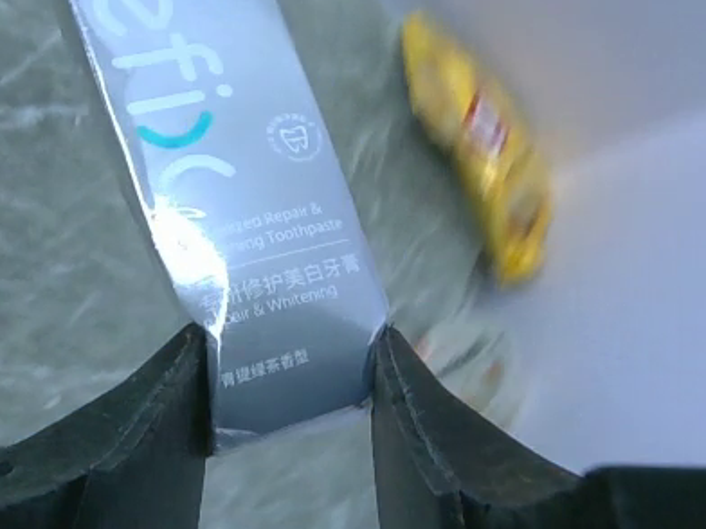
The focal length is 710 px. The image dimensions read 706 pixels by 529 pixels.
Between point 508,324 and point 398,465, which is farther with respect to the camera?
point 508,324

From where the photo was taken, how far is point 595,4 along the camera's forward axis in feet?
1.82

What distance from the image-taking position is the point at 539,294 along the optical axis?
2.040 ft

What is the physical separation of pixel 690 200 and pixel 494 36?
21.4cm

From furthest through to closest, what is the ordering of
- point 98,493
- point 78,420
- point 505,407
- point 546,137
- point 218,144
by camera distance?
point 546,137, point 505,407, point 218,144, point 78,420, point 98,493

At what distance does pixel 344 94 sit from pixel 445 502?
556 millimetres

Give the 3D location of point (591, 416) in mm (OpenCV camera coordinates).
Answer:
(167, 107, 506)

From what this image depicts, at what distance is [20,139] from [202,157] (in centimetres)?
35.7

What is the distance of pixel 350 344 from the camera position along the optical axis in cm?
14.4

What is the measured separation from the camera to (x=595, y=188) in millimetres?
641

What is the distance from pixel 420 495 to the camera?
73mm

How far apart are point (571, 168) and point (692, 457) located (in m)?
0.33

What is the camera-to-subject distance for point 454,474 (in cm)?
7.6

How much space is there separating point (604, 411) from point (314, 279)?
41.0 cm

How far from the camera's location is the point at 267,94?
153 mm

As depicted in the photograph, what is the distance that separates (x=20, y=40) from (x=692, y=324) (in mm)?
486

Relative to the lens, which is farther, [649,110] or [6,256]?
[649,110]

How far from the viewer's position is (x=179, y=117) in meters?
0.15

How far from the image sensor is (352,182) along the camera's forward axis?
0.58m

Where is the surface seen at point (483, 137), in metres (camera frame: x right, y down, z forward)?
(0.104, -0.102, 0.572)

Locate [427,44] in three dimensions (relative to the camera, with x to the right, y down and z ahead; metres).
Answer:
(0.060, -0.180, 0.577)

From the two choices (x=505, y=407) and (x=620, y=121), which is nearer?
(x=505, y=407)

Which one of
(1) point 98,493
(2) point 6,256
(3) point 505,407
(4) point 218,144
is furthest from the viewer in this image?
(3) point 505,407
